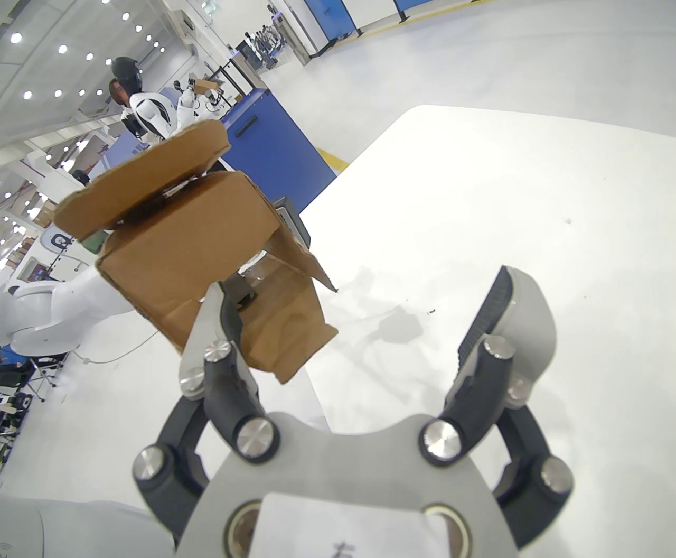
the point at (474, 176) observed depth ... 442 millimeters
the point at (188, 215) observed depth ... 128 millimeters
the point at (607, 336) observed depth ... 242 millimeters
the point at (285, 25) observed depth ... 4737 millimeters
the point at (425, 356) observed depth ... 324 millimeters
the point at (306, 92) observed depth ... 4238 millimeters
